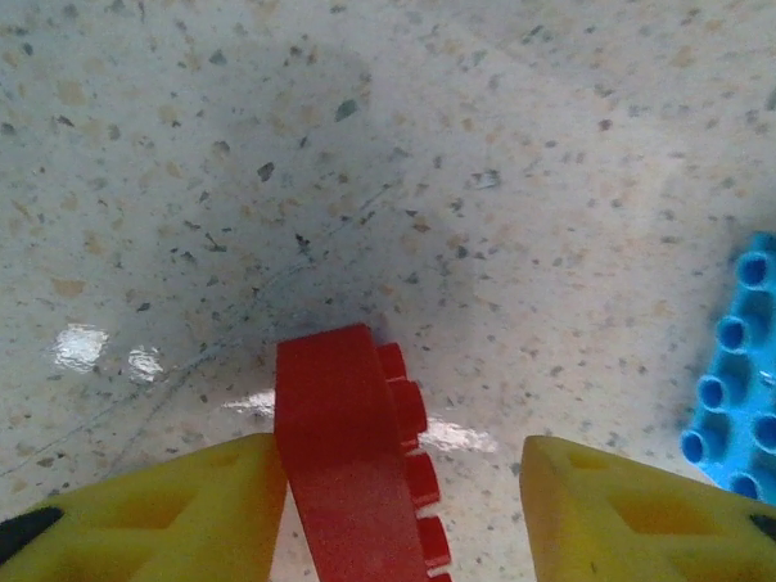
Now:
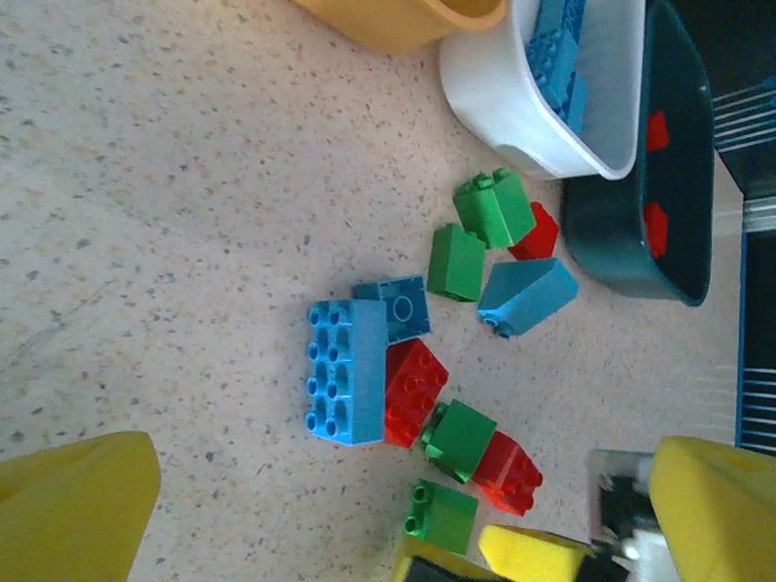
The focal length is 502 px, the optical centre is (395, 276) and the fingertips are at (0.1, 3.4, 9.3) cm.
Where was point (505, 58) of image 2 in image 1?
out of view
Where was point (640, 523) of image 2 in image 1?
out of view
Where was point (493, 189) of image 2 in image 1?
out of view
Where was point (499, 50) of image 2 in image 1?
out of view
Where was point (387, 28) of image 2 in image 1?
out of view
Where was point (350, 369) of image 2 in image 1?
out of view
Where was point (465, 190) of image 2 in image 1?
out of view
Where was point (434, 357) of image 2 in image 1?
out of view
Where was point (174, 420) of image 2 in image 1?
[470, 415]
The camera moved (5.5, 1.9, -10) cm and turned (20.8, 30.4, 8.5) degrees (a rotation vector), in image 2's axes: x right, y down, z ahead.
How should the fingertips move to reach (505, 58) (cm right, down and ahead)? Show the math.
Match in image 1: out of view, so can't triangulate
Estimated depth ≈ 26.1 cm
Right of the camera ≈ 5.8 cm
Down from the camera ≈ -11.5 cm
Offset = (right, down, depth) − fingertips = (5.8, -11.5, 26.1) − (0.1, 3.4, 9.3) = (5.7, -14.9, 16.8) cm
Between the fingers? no
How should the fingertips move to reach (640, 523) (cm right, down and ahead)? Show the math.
Match in image 1: out of view, so can't triangulate
Estimated depth ≈ 19.0 cm
Right of the camera ≈ 9.4 cm
Down from the camera ≈ 9.5 cm
Offset = (right, down, depth) − fingertips = (9.4, 9.5, 19.0) − (0.1, 3.4, 9.3) = (9.3, 6.1, 9.7) cm
Between the fingers? no
